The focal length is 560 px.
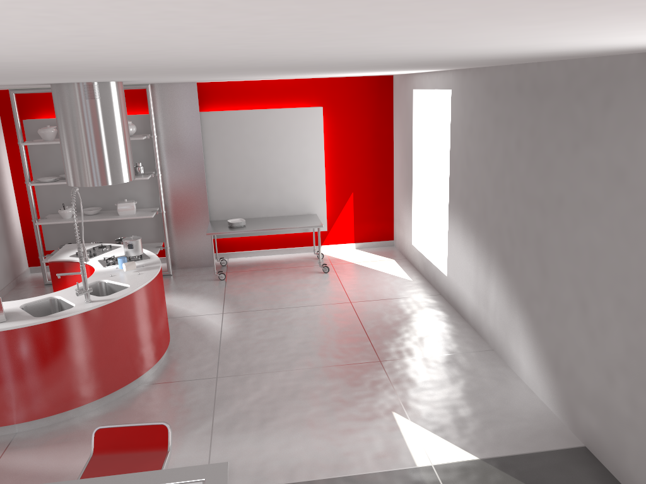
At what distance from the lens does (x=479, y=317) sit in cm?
563

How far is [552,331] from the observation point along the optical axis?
13.9ft

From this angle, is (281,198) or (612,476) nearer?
(612,476)

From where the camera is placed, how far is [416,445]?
13.1 feet

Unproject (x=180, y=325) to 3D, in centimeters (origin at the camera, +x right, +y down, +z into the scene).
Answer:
(-158, 92, 617)

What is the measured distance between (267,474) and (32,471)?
64.6 inches

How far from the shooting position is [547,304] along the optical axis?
4.28m

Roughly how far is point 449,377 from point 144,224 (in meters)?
4.99

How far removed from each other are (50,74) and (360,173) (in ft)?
19.6

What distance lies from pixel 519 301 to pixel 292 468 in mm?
2335

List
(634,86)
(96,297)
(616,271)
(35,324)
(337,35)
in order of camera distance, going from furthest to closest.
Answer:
(96,297) → (35,324) → (616,271) → (634,86) → (337,35)

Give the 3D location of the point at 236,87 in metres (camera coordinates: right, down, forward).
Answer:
(-1.22, -2.19, 7.92)

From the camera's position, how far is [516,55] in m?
2.75

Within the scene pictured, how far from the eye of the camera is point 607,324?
356cm

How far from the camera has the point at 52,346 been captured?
13.9ft

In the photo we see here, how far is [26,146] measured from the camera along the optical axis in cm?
776

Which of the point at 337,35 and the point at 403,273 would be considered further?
the point at 403,273

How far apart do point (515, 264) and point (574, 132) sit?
1359mm

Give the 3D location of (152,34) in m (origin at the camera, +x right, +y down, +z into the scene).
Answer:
(-0.34, -0.41, 1.10)

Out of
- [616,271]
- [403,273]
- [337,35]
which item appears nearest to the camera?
[337,35]

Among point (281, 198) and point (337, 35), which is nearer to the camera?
point (337, 35)

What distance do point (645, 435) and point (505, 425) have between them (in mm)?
1069

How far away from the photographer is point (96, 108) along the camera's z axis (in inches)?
202
